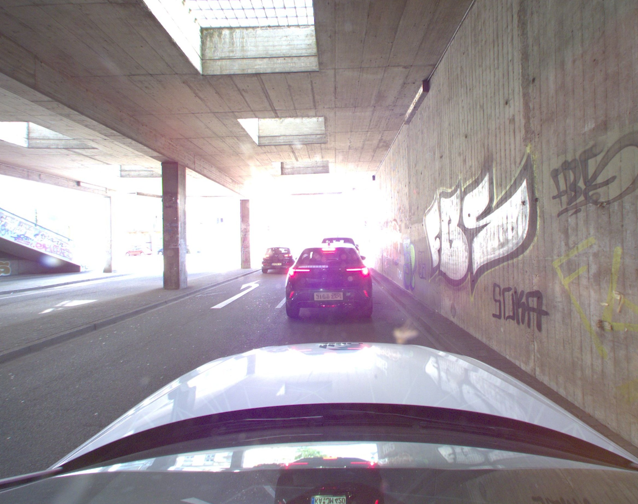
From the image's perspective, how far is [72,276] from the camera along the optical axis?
48.7 feet

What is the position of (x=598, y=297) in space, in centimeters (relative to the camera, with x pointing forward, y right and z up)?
(195, 220, -35)

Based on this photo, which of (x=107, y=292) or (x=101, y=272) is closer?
(x=107, y=292)

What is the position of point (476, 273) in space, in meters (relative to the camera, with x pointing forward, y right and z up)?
(3.72, 2.31, -0.30)

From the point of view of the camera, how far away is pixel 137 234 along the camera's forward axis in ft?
165

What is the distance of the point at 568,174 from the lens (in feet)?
7.02

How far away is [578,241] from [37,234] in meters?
20.4

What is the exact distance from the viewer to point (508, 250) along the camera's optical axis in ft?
9.88

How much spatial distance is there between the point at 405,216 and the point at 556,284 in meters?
5.35

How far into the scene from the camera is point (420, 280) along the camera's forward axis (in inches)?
250

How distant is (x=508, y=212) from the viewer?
2962 mm

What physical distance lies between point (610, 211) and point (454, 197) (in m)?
2.67

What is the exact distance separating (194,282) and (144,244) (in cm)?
4847

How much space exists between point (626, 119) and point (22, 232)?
2026 centimetres

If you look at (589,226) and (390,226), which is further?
(390,226)

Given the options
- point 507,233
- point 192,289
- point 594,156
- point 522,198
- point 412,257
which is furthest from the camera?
point 192,289

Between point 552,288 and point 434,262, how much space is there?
9.86ft

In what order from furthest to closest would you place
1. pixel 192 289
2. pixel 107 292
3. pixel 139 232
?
1. pixel 139 232
2. pixel 107 292
3. pixel 192 289

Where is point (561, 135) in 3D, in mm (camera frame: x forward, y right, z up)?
(2211, 2200, 1038)

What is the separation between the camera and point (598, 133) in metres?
1.87

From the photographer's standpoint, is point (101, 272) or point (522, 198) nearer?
point (522, 198)

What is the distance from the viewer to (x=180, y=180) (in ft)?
29.4

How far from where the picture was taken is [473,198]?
3.75 m
